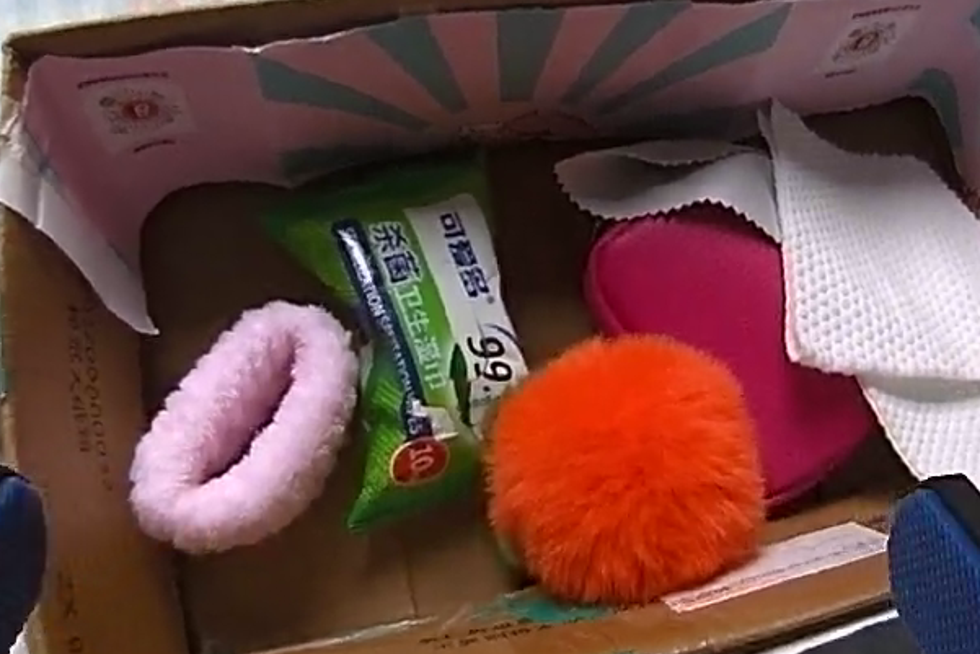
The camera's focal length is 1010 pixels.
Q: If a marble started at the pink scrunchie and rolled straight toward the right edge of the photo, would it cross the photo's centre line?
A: yes
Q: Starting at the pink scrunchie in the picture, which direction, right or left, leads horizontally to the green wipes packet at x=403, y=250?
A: right
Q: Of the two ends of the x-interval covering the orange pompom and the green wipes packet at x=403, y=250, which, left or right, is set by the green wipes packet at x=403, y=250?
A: left
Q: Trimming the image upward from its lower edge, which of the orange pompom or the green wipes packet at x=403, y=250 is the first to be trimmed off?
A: the orange pompom
